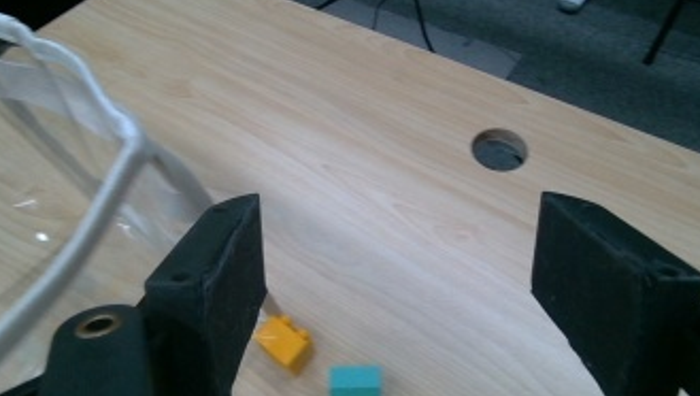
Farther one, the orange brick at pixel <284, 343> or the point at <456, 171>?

The point at <456, 171>

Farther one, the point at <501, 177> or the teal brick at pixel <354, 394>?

The point at <501, 177>

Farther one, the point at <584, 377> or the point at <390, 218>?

The point at <390, 218>

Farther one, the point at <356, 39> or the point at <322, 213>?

The point at <356, 39>

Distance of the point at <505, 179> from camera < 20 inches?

Yes

